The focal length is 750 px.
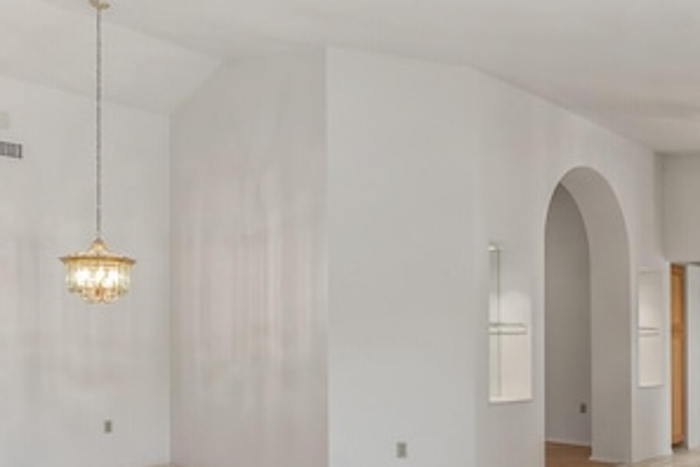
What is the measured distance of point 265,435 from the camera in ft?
20.8

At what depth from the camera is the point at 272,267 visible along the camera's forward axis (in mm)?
6425

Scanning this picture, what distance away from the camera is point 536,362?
6.44 metres

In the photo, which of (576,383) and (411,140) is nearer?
(411,140)

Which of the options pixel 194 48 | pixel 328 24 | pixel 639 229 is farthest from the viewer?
pixel 639 229

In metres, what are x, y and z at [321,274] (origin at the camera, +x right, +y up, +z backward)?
(-0.23, -0.34, -5.94)

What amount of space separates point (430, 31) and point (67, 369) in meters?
4.47

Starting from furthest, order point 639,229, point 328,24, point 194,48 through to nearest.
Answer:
point 639,229, point 194,48, point 328,24

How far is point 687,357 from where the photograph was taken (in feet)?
29.7

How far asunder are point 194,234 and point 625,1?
4.48m

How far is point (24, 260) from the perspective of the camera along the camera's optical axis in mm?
6877

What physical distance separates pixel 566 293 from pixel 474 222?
4330mm

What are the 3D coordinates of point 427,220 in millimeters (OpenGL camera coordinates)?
(613, 83, -6004)

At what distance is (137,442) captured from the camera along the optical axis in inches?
290

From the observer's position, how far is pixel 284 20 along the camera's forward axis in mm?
5549

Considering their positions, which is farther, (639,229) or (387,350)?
(639,229)

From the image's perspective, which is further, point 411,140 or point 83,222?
point 83,222

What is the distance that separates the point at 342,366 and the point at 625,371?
11.9 feet

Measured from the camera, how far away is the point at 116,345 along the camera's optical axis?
733 cm

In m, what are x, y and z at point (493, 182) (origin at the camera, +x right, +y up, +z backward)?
(1.17, 0.39, -6.25)

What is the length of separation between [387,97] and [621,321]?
376 centimetres

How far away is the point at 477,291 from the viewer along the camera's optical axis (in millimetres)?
5940

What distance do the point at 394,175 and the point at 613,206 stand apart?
300 centimetres
